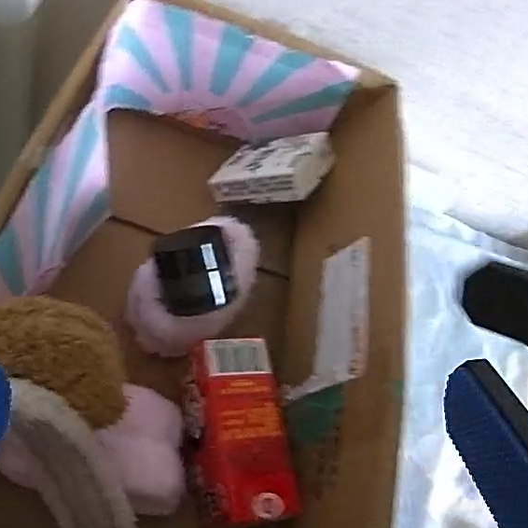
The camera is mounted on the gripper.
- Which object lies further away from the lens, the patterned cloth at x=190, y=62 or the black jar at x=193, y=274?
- the patterned cloth
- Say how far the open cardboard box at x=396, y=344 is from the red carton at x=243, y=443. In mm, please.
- 83 mm
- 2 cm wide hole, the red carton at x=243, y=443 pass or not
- no
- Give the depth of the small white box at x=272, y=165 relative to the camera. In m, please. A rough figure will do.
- 0.34 m
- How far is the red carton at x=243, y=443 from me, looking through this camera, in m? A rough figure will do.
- 0.25 m
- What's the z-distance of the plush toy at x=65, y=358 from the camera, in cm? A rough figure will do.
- 21 cm
